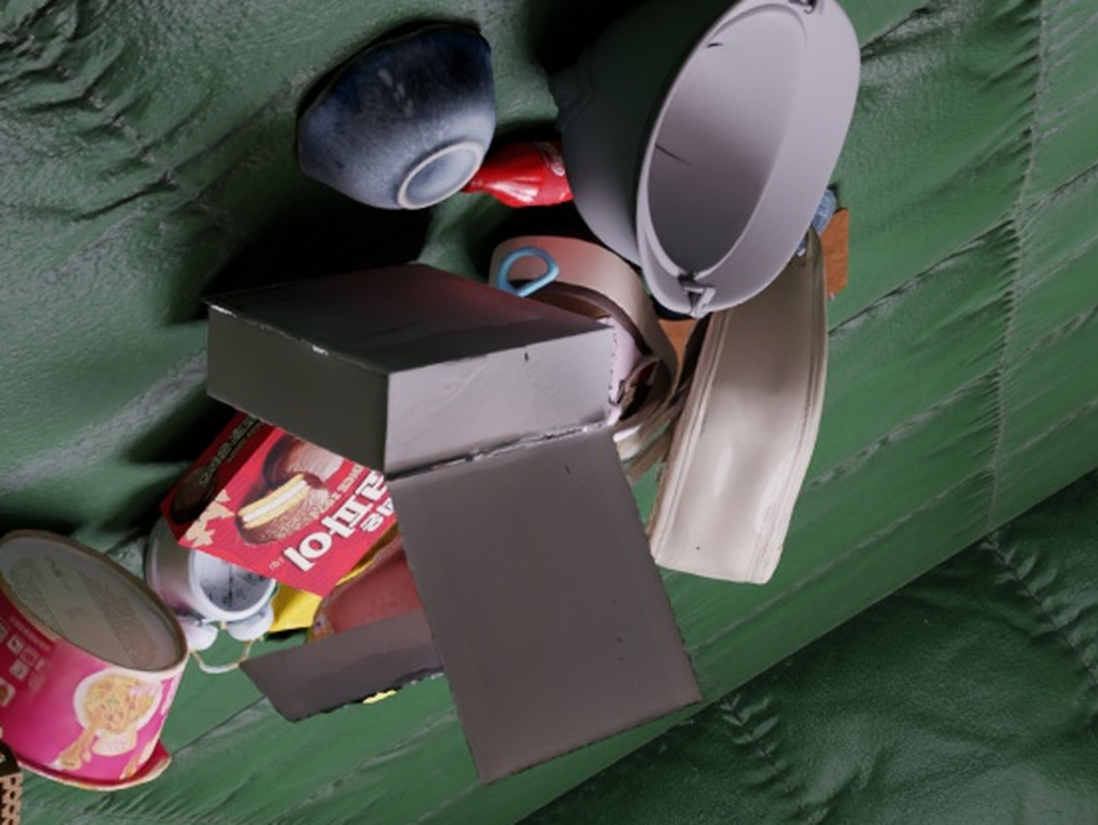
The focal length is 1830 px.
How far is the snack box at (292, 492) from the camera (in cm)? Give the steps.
Edges: (189, 467), (376, 550)
True span ≈ 12.9 cm
Apparent span = √((376 - 189)² + (550 - 467)²) = 205 px
Distance from the camera = focal length × true span / apparent span = 1830 × 12.9 / 205 = 115.2 cm
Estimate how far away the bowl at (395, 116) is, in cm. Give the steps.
Edges: (297, 116), (497, 116)
True span ≈ 10.0 cm
Apparent span = 497 - 297 = 200 px
Distance from the camera = focal length × true span / apparent span = 1830 × 10.0 / 200 = 91.5 cm
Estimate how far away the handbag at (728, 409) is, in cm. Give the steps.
Edges: (807, 237), (732, 582)
True span ≈ 23.0 cm
Apparent span = √((807 - 732)² + (582 - 237)²) = 353 px
Distance from the camera = focal length × true span / apparent span = 1830 × 23.0 / 353 = 119.2 cm
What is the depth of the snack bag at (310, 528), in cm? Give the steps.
Edges: (222, 461), (340, 591)
True span ≈ 13.0 cm
Apparent span = √((340 - 222)² + (591 - 461)²) = 176 px
Distance from the camera = focal length × true span / apparent span = 1830 × 13.0 / 176 = 135.2 cm
